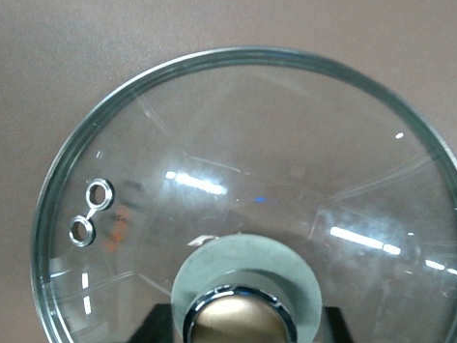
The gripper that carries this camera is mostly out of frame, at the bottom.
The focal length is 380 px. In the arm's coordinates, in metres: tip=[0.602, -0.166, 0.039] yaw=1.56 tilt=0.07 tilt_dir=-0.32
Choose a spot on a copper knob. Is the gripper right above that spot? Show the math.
Copper knob: at (240, 335)
Going straight down, the gripper lands at: (247, 336)
Offset right in the picture ~ 0.000 m
Offset up in the picture ~ 0.015 m
Picture right, in the arm's axes = (cos(yaw), sin(yaw)) = (cos(1.56), sin(1.56)) = (0.011, 1.000)
Picture up, in the arm's axes = (-sin(yaw), cos(yaw)) = (-1.000, 0.011)
Move = offset right * picture right + offset up * picture up = 0.000 * (0.011, 1.000) + 0.015 * (-1.000, 0.011) = (-0.015, 0.000) m
New position = tip + move = (0.602, -0.166) + (-0.015, 0.000) = (0.587, -0.166) m
Distance to move = sqrt((-0.015)**2 + 0.000**2) = 0.015 m
Lined up (within 0.02 m)? 0.015 < 0.02, so yes
